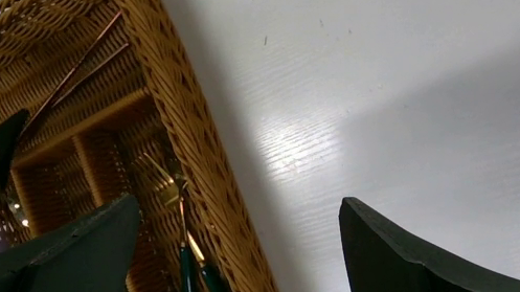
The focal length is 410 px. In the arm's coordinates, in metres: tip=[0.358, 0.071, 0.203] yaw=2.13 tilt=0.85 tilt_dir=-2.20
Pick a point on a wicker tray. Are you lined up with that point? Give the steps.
Wicker tray: at (3, 66)
Where the gripper would land if it went straight down: (341, 155)
Gap right in the image: about -0.347 m
Gap up in the image: about 0.081 m
Image right, in the arm's axes = (cos(yaw), sin(yaw)) = (cos(2.13), sin(2.13)) = (-0.531, 0.848)
Image up, in the arm's axes = (-sin(yaw), cos(yaw)) = (-0.848, -0.531)
Move = gap right * image right + gap up * image up = -0.347 * (-0.531, 0.848) + 0.081 * (-0.848, -0.531) = (0.116, -0.337) m
Goal = tip + move = (0.358, 0.071) + (0.116, -0.337) = (0.474, -0.266) m
Length of the move = sqrt(0.116^2 + (-0.337)^2) = 0.356 m
Lined up (within 0.02 m)? 0.356 >= 0.02, so no
